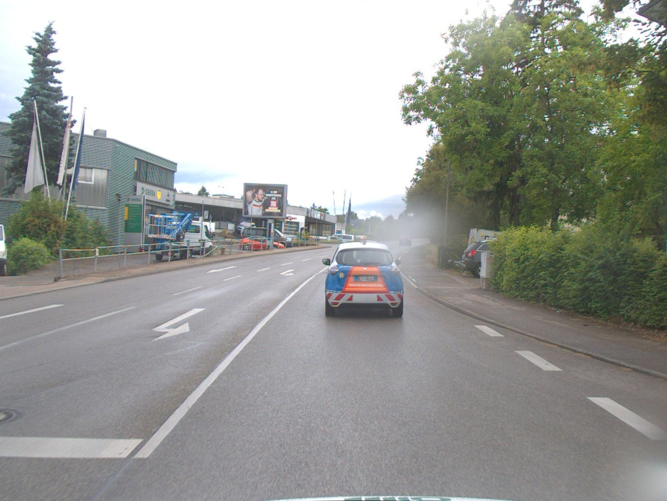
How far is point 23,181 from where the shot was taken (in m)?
36.5

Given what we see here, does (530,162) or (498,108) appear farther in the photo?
(498,108)

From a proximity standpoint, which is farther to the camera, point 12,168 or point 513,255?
point 12,168

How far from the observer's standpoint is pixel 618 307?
13.5 metres

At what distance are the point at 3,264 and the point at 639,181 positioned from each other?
2642 centimetres

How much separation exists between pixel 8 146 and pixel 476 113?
90.1 feet

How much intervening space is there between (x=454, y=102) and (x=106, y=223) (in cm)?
2309

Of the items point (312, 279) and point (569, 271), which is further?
point (312, 279)

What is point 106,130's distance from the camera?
1891 inches

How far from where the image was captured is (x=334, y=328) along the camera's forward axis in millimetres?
12936

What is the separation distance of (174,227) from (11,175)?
9.06 m

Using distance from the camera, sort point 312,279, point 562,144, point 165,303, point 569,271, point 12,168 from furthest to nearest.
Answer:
point 562,144 → point 12,168 → point 312,279 → point 165,303 → point 569,271

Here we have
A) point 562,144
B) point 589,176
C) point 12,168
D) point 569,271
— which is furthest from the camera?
point 562,144

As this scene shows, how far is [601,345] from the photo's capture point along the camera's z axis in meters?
10.1

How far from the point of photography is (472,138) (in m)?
36.5

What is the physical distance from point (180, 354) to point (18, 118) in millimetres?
31770

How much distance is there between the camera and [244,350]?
986 centimetres

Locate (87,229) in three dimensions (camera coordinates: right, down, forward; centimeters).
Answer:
(-1408, -113, 3926)

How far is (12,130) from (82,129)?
3.42 meters

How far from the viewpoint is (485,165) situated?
122ft

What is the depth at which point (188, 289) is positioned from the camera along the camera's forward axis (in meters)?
20.2

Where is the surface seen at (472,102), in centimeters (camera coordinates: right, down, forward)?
(761, -771, 3642)

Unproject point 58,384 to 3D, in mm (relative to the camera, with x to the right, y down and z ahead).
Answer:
(-2988, 1393, 7476)
